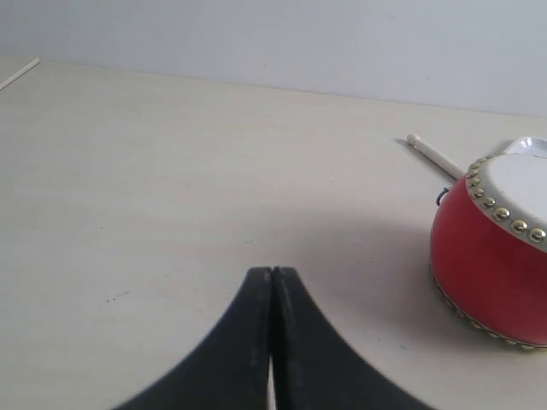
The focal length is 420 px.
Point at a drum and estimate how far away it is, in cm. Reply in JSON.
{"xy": [489, 243], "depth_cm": 28.8}
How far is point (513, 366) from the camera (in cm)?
30.4
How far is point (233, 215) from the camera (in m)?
0.41
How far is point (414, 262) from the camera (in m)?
0.38
